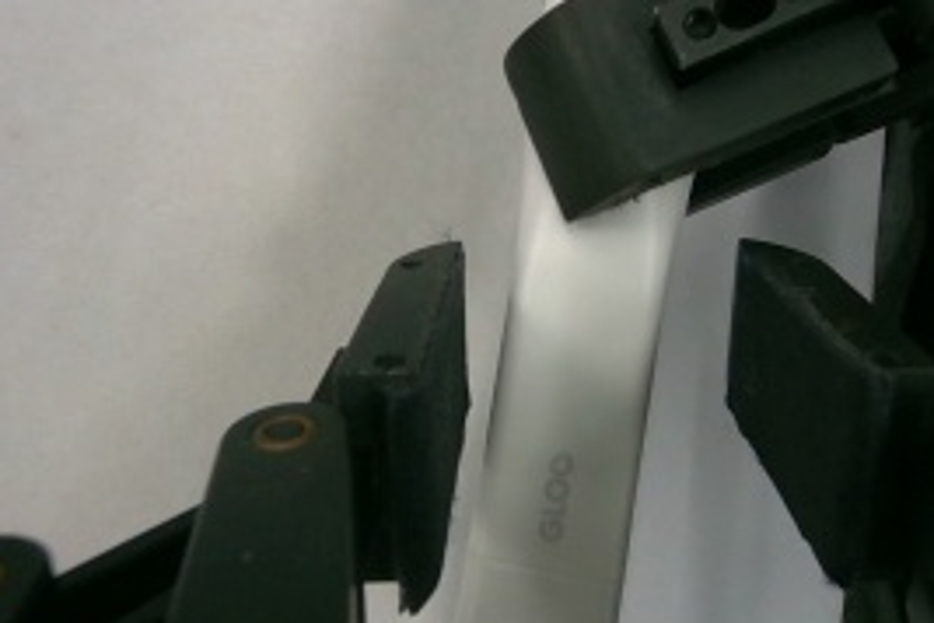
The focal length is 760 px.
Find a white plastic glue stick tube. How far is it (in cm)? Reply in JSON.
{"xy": [550, 523], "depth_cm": 9.0}
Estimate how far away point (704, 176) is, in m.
0.11
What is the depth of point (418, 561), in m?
0.08
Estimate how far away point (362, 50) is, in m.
0.17
